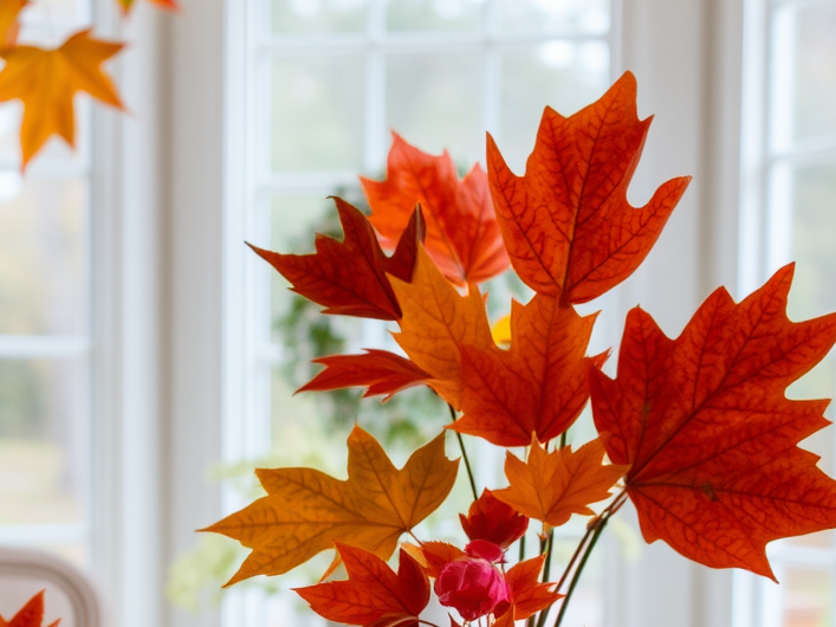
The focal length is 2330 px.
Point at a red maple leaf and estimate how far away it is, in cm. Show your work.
Position in the image: (440, 212)
Edge pixels: (388, 166), (501, 270)
Apparent span = √((501 − 388)² + (270 − 166)²) = 154 px
Physical span ≈ 6.8 cm
Depth = focal length × physical span ÷ apparent span = 2330 × 6.8 ÷ 154 = 102.9 cm
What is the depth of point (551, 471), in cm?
94.8
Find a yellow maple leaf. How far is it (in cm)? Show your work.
Position in the image: (339, 505)
Edge pixels: (203, 529), (457, 467)
Apparent span = √((457 − 203)² + (529 − 467)²) = 261 px
Physical span ≈ 10.9 cm
Depth = focal length × physical span ÷ apparent span = 2330 × 10.9 ÷ 261 = 97.3 cm
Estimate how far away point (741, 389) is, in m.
0.944
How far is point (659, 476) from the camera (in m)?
0.964
